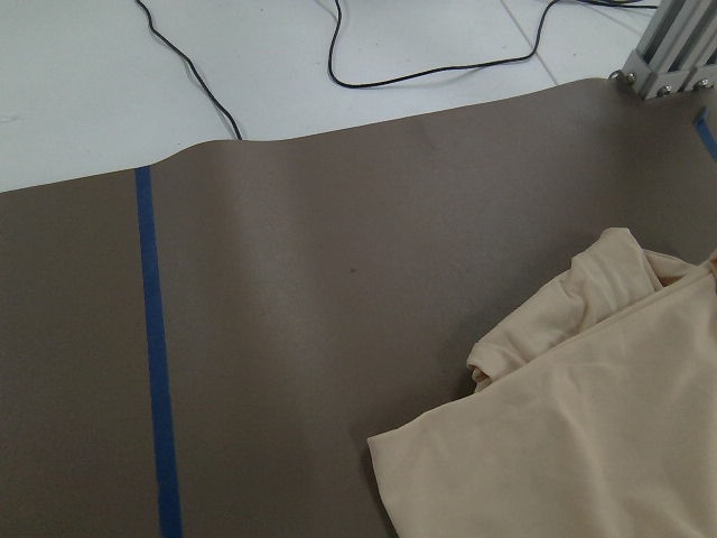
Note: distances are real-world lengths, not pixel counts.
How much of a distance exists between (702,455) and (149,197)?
1.168 feet

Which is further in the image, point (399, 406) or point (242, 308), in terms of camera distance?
point (242, 308)

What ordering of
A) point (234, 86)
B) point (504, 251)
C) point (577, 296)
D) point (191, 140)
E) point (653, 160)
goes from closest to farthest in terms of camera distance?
point (577, 296) < point (504, 251) < point (653, 160) < point (191, 140) < point (234, 86)

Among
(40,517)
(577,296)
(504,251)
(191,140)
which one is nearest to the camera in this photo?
(40,517)

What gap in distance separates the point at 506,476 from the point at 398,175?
201 mm

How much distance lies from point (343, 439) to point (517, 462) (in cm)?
8.9

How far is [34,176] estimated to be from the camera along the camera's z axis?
48.8 centimetres

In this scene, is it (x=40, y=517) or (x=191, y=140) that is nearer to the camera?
(x=40, y=517)

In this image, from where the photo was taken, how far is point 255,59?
0.575 meters

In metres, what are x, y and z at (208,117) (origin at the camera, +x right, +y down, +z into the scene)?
(-0.153, -0.158, 0.531)

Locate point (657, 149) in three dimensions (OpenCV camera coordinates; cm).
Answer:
(21.4, -8.8, 37.4)

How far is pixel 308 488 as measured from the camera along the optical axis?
25.8cm

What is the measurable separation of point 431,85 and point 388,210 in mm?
275

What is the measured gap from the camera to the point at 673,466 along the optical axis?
0.870ft

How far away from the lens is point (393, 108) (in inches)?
21.34

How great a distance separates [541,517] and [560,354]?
0.085m

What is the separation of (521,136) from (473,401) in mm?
206

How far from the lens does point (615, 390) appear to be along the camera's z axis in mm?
284

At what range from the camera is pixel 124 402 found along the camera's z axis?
10.93 inches

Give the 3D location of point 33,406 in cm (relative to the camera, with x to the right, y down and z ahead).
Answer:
(-17.3, 7.1, 27.6)

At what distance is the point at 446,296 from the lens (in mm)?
313

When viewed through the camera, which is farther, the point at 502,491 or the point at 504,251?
the point at 504,251

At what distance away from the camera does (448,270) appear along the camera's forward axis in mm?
322
